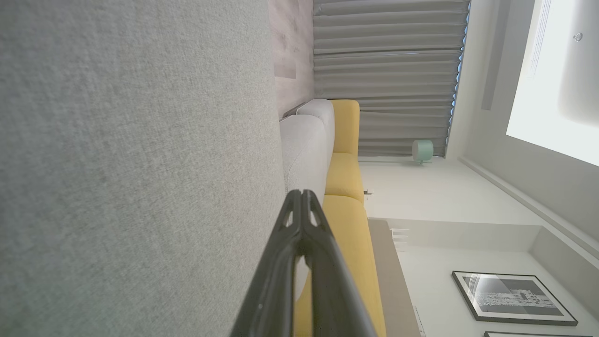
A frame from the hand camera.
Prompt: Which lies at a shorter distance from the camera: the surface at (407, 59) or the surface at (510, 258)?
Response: surface at (510, 258)

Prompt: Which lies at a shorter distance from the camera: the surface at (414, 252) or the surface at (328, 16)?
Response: surface at (414, 252)

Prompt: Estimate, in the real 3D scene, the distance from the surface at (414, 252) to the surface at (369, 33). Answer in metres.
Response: 2.93

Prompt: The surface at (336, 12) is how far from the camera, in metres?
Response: 3.13

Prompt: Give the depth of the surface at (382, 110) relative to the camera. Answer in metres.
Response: 3.49

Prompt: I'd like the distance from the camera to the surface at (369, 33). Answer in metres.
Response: 3.15

